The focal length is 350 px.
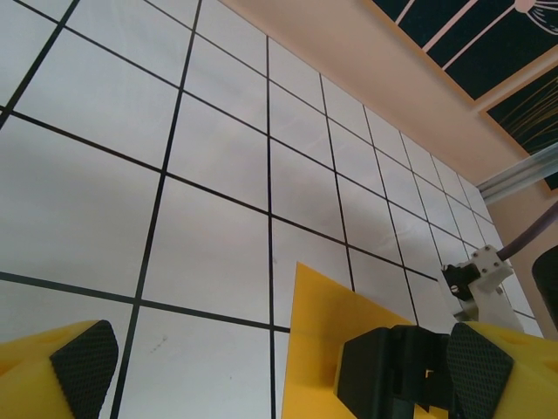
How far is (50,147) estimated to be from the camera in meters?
0.21

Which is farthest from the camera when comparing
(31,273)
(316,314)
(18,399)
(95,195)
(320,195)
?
(320,195)

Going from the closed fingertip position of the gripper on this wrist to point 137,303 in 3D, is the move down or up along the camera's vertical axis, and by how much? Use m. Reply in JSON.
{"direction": "down", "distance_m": 0.020}

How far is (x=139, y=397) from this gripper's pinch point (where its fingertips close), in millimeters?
131

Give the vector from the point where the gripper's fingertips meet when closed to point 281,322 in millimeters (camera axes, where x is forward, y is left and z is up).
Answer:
(168, -1, -50)

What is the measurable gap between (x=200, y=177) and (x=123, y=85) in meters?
0.10

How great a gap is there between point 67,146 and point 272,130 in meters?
0.21

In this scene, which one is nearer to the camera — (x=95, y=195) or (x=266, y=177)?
(x=95, y=195)

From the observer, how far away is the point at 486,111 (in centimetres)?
65.0

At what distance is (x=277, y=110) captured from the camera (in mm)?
400

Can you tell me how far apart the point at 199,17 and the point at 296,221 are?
26.0 centimetres

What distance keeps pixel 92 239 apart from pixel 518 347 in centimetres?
20.9

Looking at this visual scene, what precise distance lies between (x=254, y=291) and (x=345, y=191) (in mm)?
198

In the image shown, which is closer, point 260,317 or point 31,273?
point 31,273

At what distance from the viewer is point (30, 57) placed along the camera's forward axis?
0.773 ft

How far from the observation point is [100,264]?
0.20 m

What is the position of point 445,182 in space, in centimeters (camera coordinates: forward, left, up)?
(65.9, -32.4, 5.7)

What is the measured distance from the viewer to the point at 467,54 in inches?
21.77

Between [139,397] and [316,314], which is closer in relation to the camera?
[139,397]

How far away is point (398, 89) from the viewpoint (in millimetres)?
589

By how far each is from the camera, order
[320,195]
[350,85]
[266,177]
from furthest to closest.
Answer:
1. [350,85]
2. [320,195]
3. [266,177]

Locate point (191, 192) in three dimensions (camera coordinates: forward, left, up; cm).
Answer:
(26.7, 6.7, 1.5)

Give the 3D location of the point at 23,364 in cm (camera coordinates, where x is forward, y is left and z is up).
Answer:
(6.9, 5.1, -3.1)

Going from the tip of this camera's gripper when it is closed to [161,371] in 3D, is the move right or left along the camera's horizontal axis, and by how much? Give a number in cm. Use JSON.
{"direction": "left", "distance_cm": 6.7}

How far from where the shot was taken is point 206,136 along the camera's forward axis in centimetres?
30.6

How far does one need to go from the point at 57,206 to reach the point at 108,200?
0.03 meters

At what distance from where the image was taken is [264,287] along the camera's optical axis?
267mm
